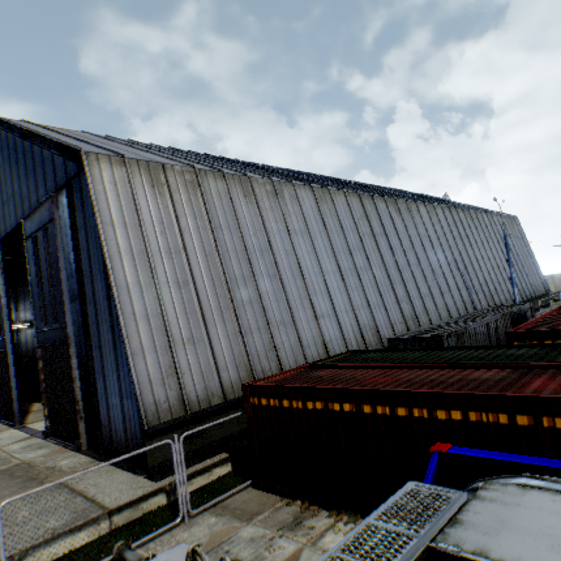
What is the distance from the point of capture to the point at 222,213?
18289 millimetres

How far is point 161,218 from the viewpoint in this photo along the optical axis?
1629 centimetres

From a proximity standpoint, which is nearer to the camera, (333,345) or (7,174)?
(333,345)

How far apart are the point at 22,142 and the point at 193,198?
10.2m

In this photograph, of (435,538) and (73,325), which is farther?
(73,325)

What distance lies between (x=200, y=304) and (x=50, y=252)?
825cm

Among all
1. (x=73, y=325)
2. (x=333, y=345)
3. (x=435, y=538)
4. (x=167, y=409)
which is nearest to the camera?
(x=435, y=538)

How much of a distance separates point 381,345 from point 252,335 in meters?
8.30

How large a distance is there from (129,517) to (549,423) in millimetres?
10722

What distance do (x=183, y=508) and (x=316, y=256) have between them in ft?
41.5

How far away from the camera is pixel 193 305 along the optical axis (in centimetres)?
1577

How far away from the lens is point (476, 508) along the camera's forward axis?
147 inches

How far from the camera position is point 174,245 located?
16202 mm

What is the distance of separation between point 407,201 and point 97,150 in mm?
21222

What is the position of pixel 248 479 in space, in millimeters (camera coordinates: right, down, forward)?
(-920, 6133, 13120)

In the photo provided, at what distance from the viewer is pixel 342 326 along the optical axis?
20446mm

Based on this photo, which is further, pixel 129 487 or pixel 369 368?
pixel 129 487

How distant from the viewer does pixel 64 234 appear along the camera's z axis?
1813 cm

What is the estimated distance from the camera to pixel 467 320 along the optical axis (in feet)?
67.6

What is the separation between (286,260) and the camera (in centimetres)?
1969

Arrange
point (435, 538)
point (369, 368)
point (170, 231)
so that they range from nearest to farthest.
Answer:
point (435, 538)
point (369, 368)
point (170, 231)

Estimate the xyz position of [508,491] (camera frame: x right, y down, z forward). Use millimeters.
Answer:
(2255, 2083, 3907)

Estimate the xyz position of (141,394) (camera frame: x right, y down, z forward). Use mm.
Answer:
(-4205, 3519, 13502)
